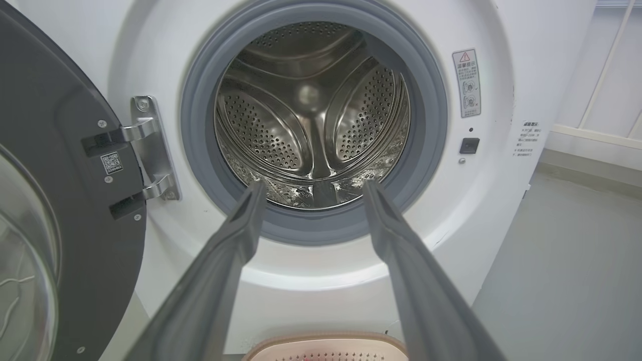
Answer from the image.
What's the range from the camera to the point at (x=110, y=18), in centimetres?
roughly 23.9 cm
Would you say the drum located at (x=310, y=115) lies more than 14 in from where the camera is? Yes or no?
yes
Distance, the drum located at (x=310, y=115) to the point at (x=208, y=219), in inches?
roughly 16.9 in
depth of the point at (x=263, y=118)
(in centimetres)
roughly 71.0 cm
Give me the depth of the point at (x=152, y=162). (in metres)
roughly 0.325 m
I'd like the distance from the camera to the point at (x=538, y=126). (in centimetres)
roughly 30.9 cm
